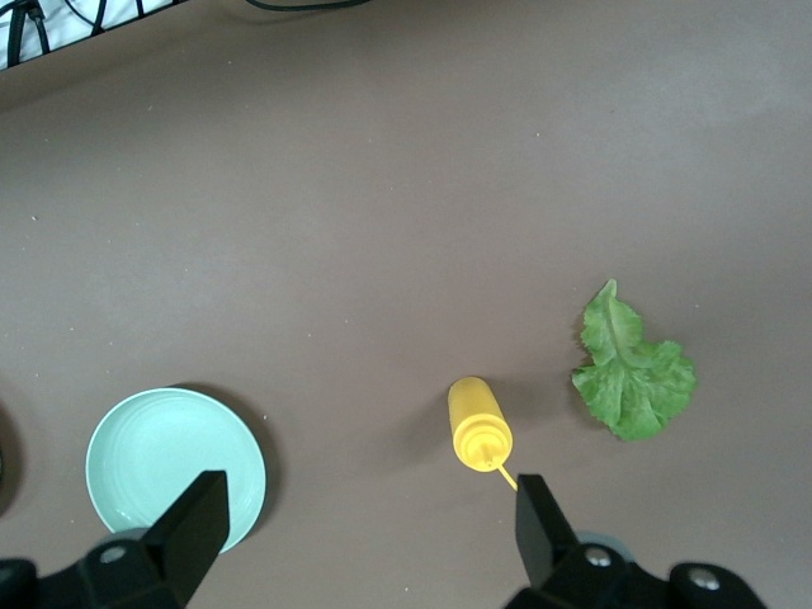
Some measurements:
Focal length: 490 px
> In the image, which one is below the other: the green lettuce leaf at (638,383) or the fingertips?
The fingertips
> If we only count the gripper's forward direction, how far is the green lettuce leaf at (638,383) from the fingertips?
34.3 cm
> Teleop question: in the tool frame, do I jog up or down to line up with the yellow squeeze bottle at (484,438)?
Down
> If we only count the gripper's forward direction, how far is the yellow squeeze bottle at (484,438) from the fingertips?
21.3 cm
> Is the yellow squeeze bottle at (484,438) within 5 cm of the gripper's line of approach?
No
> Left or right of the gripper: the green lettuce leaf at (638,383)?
Right
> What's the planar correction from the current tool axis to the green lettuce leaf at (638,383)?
Right: 25.6 cm; down: 6.2 cm
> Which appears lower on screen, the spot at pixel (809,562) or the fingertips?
The spot at pixel (809,562)
